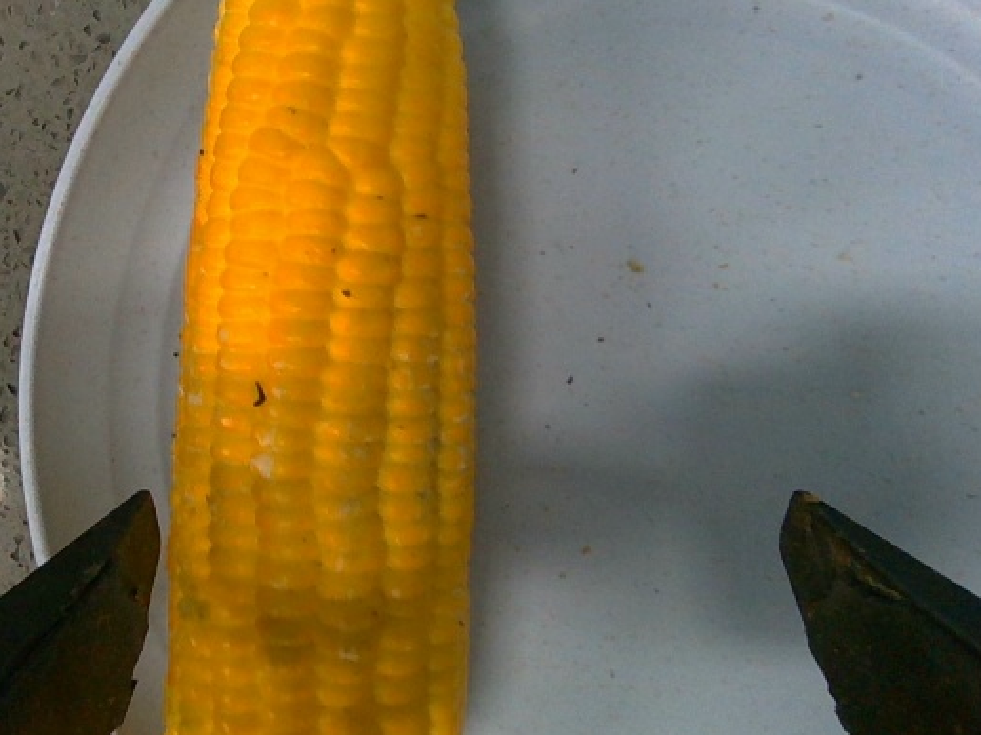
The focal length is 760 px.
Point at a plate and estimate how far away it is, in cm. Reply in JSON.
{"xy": [738, 75], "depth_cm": 13.2}
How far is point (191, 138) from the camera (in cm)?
13.1
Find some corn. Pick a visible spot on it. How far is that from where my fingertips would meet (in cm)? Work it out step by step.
Where the fingertips would meet: pixel (453, 510), depth ≈ 10.0 cm
Corn: pixel (322, 456), depth ≈ 10.1 cm
Forward = object depth − fingertip depth = 10.1 − 10.0 = 0.1 cm
Right of the fingertips ≈ -1.7 cm
Down from the fingertips ≈ -0.7 cm
Total distance = √(forward² + right² + down²) = √(0.1² + (-1.7)² + (-0.7)²) = 1.8 cm
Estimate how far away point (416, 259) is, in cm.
10.6
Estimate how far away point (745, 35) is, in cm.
13.1
